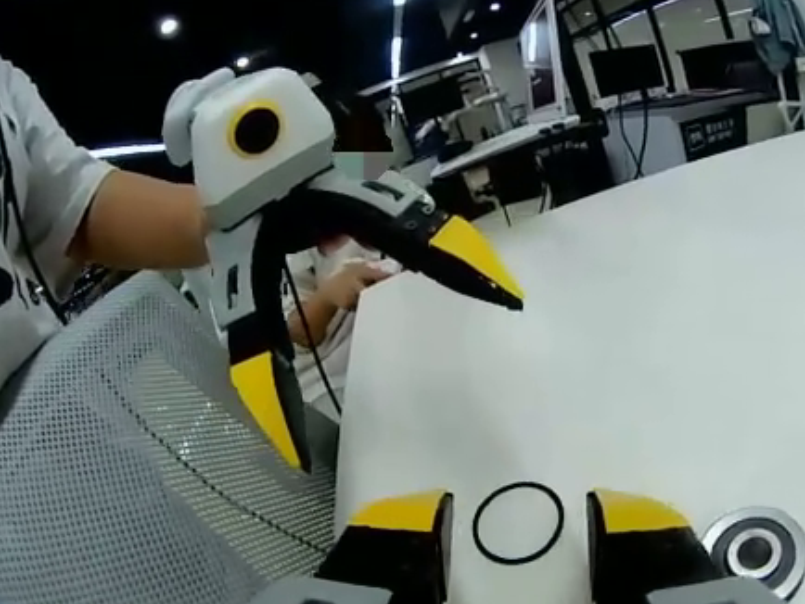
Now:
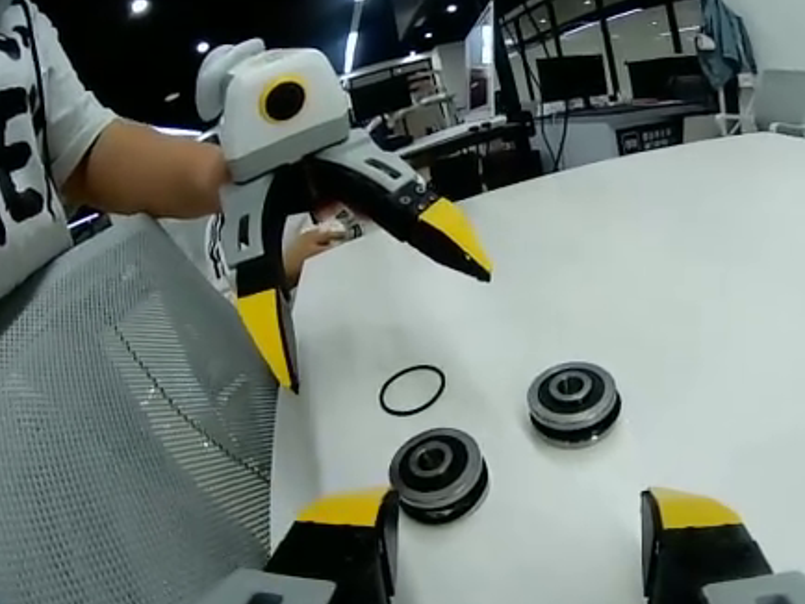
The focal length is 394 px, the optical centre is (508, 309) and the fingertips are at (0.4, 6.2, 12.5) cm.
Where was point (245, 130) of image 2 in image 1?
[218, 170]
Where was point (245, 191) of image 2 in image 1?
[233, 238]
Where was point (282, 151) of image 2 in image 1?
[265, 187]
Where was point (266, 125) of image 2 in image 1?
[240, 161]
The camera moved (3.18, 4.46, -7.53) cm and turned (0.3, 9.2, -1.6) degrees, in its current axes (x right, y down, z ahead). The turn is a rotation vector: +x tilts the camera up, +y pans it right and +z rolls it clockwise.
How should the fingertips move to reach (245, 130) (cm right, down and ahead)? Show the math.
Match in image 1: (218, 170)
Lens distortion: too large to triangulate
Estimated depth ≈ 15.4 cm
Right of the camera ≈ -13.5 cm
Down from the camera ≈ -9.2 cm
Offset = (right, down, depth) - fingertips = (-13.5, -9.2, 15.4) - (0.4, 6.2, 12.5) = (-13.9, -15.4, 2.9) cm
Would the fingertips close on that exact spot? no
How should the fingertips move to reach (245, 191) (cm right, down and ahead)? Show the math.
Match in image 1: (233, 238)
Lens distortion: too large to triangulate
Estimated depth ≈ 17.8 cm
Right of the camera ≈ -14.7 cm
Down from the camera ≈ -6.6 cm
Offset = (right, down, depth) - fingertips = (-14.7, -6.6, 17.8) - (0.4, 6.2, 12.5) = (-15.1, -12.8, 5.3) cm
Would the fingertips close on that exact spot? no
